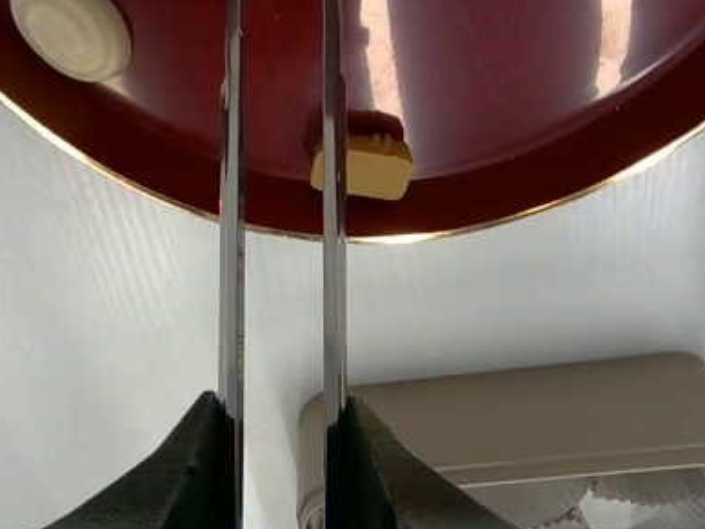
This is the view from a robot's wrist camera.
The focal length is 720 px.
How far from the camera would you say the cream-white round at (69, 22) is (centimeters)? 21.0
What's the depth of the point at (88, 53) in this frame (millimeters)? 215
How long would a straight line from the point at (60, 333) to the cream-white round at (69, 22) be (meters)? 0.133
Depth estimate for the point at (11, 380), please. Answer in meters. 0.300
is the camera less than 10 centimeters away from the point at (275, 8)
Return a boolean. false
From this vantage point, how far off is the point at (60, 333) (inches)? 11.3
